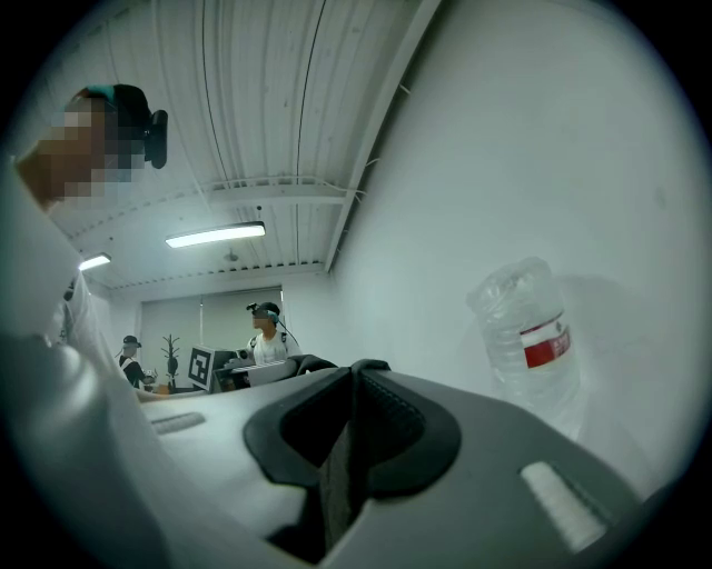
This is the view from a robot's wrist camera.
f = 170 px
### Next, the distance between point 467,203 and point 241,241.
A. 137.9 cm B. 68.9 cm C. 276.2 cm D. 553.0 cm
C

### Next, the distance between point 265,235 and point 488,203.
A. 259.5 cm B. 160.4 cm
A

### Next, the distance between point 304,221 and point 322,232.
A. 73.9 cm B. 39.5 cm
B

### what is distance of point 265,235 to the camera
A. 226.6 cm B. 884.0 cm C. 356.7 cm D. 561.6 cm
A

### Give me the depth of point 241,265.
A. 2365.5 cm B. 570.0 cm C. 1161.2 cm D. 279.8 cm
D

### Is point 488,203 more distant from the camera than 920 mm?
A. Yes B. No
B

